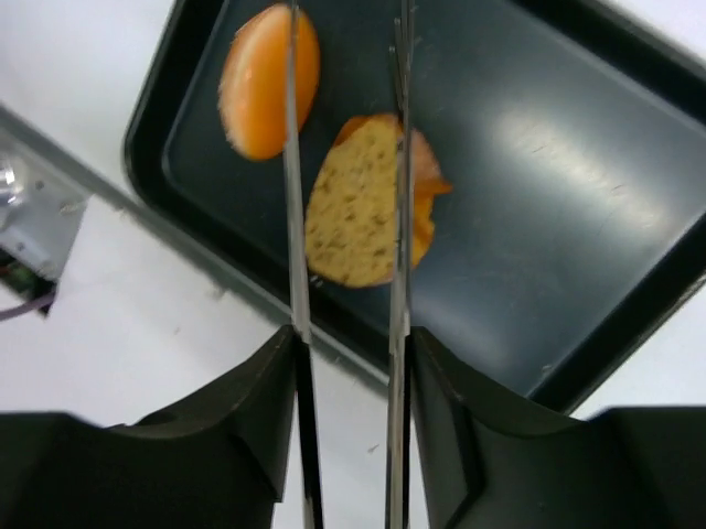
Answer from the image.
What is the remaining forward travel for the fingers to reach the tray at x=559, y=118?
Approximately 14.4 cm.
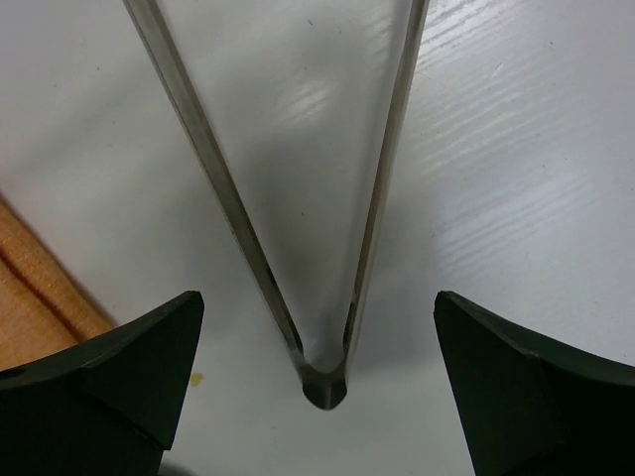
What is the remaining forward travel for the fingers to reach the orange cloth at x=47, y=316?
Approximately 0.7 cm.
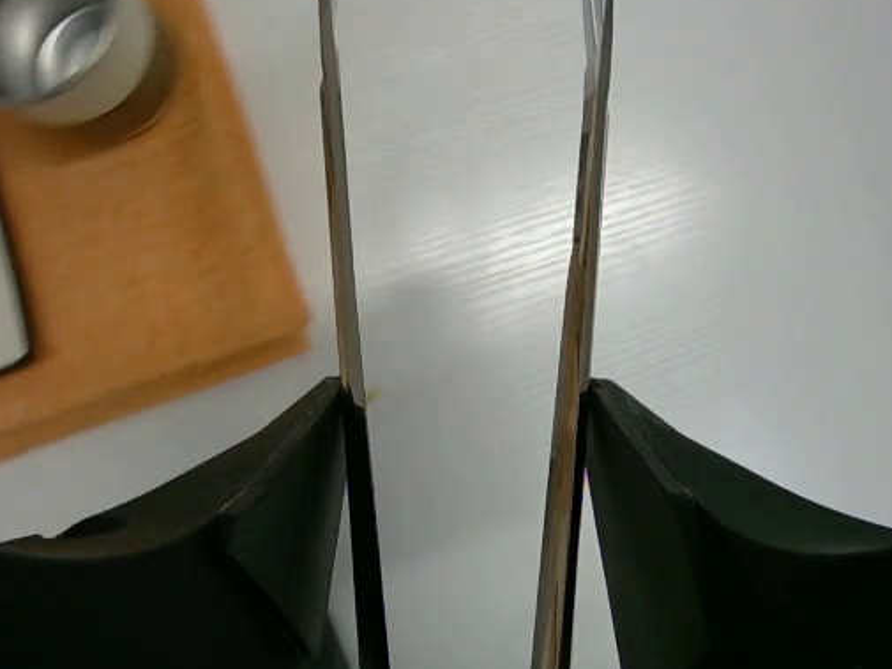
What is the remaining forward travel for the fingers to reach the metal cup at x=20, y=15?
Approximately 19.1 cm.
